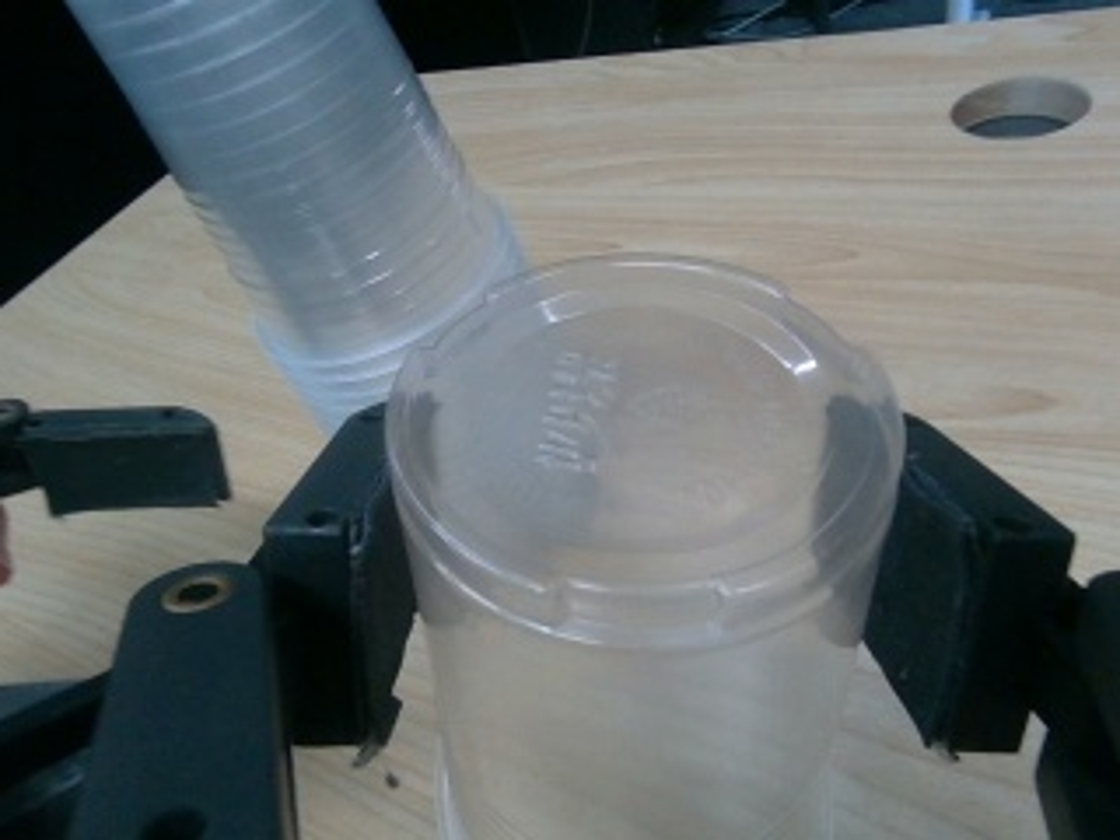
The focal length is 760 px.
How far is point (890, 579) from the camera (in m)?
0.085
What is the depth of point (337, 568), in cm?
7.2
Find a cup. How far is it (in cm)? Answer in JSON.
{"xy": [649, 428], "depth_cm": 8.3}
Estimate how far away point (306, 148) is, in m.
0.144
